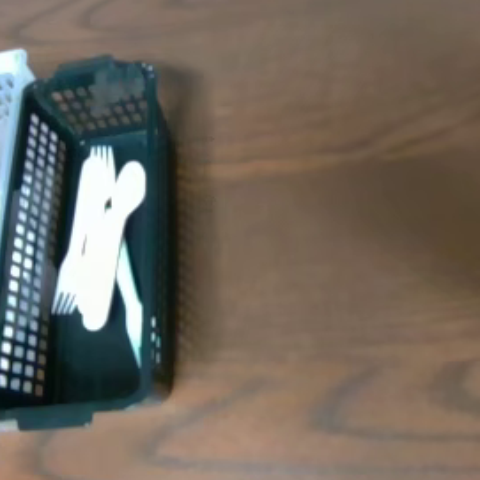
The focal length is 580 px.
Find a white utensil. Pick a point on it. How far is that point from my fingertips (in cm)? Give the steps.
Where the fingertips would meet: pixel (253, 435), depth: about 9.5 cm
White utensil: pixel (128, 193), depth: about 52.7 cm
Forward = object depth - fingertip depth = 52.7 - 9.5 = 43.2 cm
Right of the fingertips: about -11.6 cm
Down from the fingertips: about -6.2 cm
Straight-line distance = sqrt(forward^2 + right^2 + down^2) = sqrt(43.2^2 + (-11.6)^2 + (-6.2)^2) = 45.2 cm
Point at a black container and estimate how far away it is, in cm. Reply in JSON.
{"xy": [61, 374], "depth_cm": 48.2}
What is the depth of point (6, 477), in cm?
45.8
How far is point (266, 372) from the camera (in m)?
0.451
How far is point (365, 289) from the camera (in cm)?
46.3
